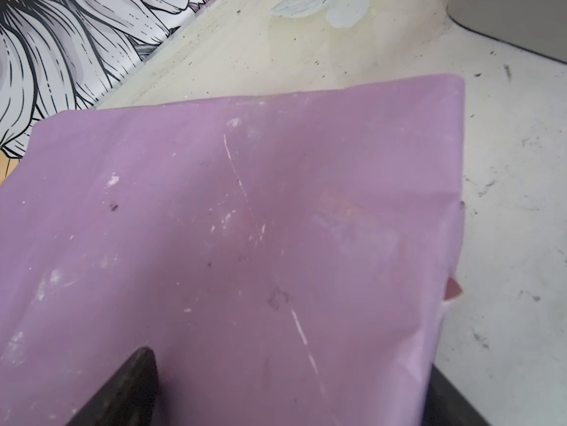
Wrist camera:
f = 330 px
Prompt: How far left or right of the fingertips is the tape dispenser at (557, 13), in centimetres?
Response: right: 13.8

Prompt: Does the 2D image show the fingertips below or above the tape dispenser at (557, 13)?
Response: below

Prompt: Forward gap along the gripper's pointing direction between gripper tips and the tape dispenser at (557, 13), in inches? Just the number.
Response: 4.5

